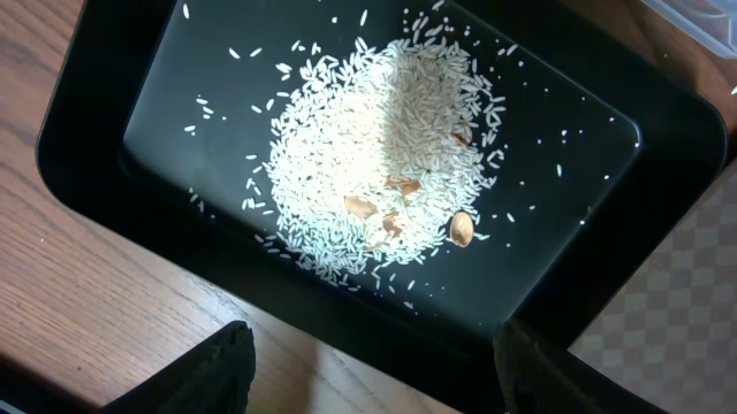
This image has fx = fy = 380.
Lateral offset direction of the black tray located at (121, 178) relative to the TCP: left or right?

left

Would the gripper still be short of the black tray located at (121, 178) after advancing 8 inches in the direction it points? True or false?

false

